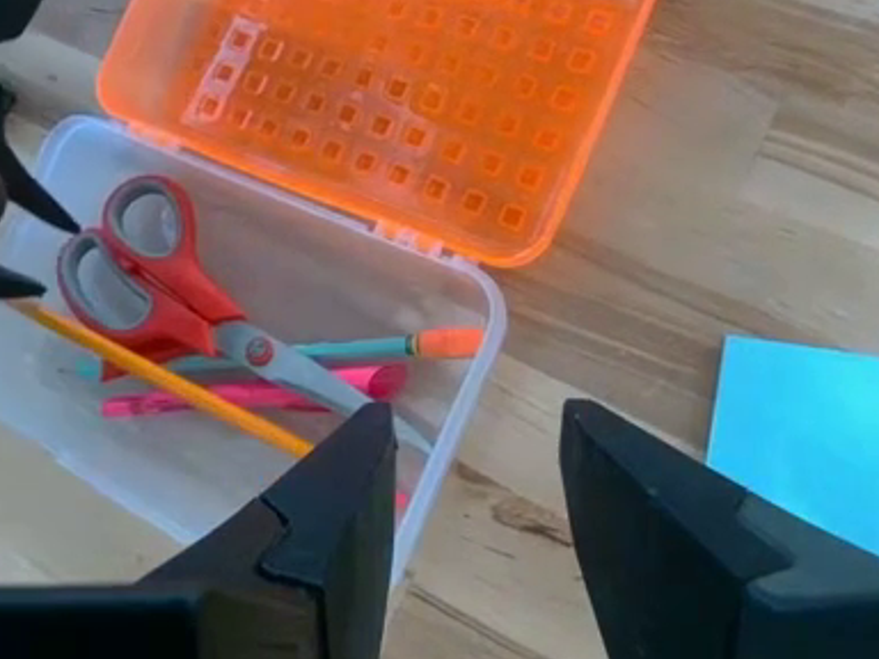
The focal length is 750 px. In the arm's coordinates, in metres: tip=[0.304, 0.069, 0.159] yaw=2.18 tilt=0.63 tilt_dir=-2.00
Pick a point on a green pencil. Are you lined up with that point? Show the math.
Green pencil: pixel (349, 351)
Spot straight below the gripper: (614, 434)
Gap right in the image ≈ -0.101 m
Gap up in the image ≈ 0.032 m
Image right, in the arm's axes = (cos(yaw), sin(yaw)) = (cos(2.18), sin(2.18)) = (-0.572, 0.820)
Image up, in the arm's axes = (-sin(yaw), cos(yaw)) = (-0.820, -0.572)
Move = gap right × image right + gap up × image up = -0.101 × (-0.572, 0.820) + 0.032 × (-0.820, -0.572) = (0.032, -0.101) m
New position = tip + move = (0.304, 0.069) + (0.032, -0.101) = (0.336, -0.032) m
Distance to move = √(0.032² + (-0.101)²) = 0.106 m
Lined up (within 0.02 m)? 0.106 ≥ 0.02, so no
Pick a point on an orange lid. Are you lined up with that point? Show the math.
Orange lid: pixel (394, 60)
Spot straight below the gripper: (614, 434)
Gap right in the image ≈ -0.087 m
Gap up in the image ≈ 0.159 m
Image right, in the arm's axes = (cos(yaw), sin(yaw)) = (cos(2.18), sin(2.18)) = (-0.572, 0.820)
Image up, in the arm's axes = (-sin(yaw), cos(yaw)) = (-0.820, -0.572)
Move = gap right × image right + gap up × image up = -0.087 × (-0.572, 0.820) + 0.159 × (-0.820, -0.572) = (-0.081, -0.162) m
New position = tip + move = (0.304, 0.069) + (-0.081, -0.162) = (0.223, -0.093) m
Distance to move = √((-0.081)² + (-0.162)²) = 0.181 m
Lined up (within 0.02 m)? 0.181 ≥ 0.02, so no
